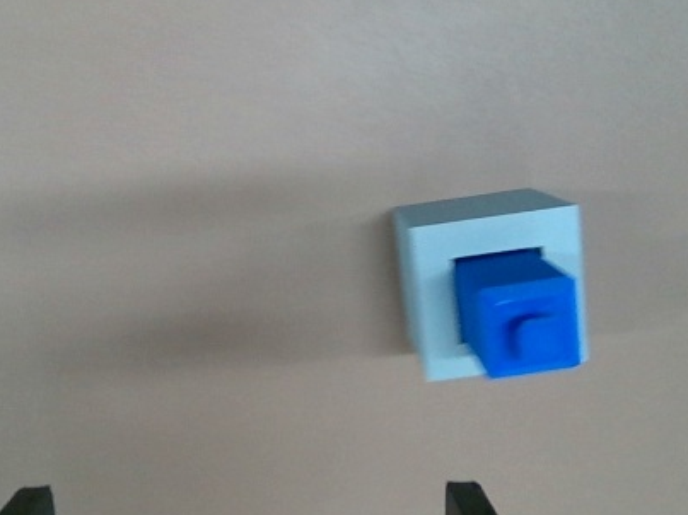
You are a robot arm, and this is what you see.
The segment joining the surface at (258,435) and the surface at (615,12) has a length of 36.6 centimetres.
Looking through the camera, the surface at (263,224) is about 43.6 centimetres away.
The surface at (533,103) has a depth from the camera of 42.7 centimetres.
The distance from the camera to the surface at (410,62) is 41.7 centimetres.
